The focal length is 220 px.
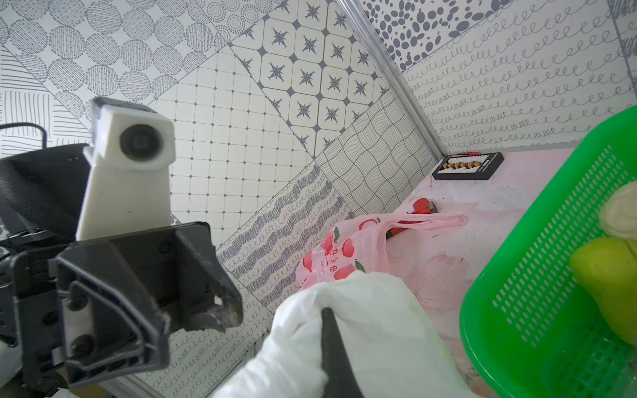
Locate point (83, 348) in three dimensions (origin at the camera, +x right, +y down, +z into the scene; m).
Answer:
(-0.115, 0.071, 0.110)

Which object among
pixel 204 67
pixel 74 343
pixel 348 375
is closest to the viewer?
pixel 348 375

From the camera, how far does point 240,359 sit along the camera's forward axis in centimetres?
61.3

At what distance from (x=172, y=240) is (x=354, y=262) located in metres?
0.306

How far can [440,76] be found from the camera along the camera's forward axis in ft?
1.809

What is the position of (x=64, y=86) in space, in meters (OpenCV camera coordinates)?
(-0.523, -0.211, 0.463)

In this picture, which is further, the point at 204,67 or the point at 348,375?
the point at 204,67

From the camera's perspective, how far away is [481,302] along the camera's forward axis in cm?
23.3

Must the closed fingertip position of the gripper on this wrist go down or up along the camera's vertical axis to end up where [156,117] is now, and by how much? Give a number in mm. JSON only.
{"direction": "up", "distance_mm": 94}

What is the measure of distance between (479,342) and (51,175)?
1.233 ft

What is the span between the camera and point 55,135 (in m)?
0.466

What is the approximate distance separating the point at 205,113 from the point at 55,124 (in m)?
0.293

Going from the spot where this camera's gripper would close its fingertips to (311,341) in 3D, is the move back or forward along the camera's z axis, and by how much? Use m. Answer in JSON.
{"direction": "back", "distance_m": 0.021}

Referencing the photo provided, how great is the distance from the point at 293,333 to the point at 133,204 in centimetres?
13.7

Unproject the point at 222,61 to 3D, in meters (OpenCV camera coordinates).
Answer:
(-0.224, -0.299, 0.538)

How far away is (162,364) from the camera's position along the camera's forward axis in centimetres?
8.7

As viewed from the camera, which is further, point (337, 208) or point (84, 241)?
point (337, 208)

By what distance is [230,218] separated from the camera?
0.574m

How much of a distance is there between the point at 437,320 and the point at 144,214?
0.395m

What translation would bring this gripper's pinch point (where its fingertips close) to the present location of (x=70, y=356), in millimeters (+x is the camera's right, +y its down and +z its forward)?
(-118, 22, 12)

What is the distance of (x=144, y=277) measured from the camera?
0.470ft

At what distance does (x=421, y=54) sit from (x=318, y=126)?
0.301 metres

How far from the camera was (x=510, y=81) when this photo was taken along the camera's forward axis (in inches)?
17.43

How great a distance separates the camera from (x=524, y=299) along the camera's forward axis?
24.0 cm

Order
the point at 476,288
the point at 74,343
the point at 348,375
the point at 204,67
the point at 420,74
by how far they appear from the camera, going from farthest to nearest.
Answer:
the point at 420,74
the point at 204,67
the point at 476,288
the point at 74,343
the point at 348,375

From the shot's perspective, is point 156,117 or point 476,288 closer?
point 156,117

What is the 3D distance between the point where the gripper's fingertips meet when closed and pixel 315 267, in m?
0.434
